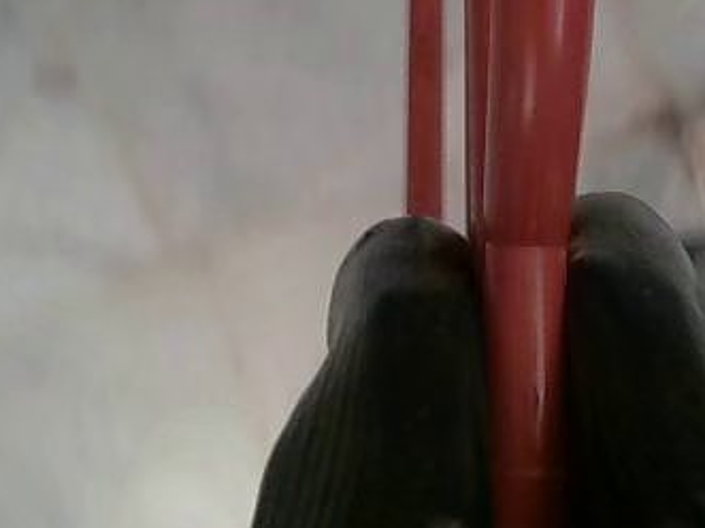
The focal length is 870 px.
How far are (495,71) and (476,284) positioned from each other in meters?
0.018

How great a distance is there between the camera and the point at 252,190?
2.090 ft

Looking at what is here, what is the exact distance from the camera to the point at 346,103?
2.033 ft

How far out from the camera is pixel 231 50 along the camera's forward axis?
63.2cm

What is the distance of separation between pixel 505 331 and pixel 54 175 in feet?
2.093

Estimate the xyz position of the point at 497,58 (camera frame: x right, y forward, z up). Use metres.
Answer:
(0.012, 0.070, 0.017)

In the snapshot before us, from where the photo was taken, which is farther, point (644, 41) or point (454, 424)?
point (644, 41)

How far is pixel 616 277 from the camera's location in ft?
0.225

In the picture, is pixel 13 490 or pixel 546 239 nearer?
pixel 546 239

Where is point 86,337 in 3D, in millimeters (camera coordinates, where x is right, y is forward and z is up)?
(-195, 668, -53)

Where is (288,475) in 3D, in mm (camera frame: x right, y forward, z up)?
(-4, 64, -15)

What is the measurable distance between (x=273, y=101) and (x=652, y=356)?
0.585m

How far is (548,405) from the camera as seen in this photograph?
2.71 inches

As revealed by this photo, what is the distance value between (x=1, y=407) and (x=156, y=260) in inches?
6.57

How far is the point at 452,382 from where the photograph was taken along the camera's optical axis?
0.063 m

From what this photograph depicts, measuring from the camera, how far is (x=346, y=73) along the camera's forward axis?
61.8cm

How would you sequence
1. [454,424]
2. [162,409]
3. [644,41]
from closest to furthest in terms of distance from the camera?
[454,424], [644,41], [162,409]

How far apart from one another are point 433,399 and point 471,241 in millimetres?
21

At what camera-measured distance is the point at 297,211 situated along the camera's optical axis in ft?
2.079

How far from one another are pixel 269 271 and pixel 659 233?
22.46 inches

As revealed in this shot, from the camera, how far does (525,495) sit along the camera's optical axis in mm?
68

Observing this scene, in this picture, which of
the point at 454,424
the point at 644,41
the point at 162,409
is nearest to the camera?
the point at 454,424

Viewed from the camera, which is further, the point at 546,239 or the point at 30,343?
the point at 30,343
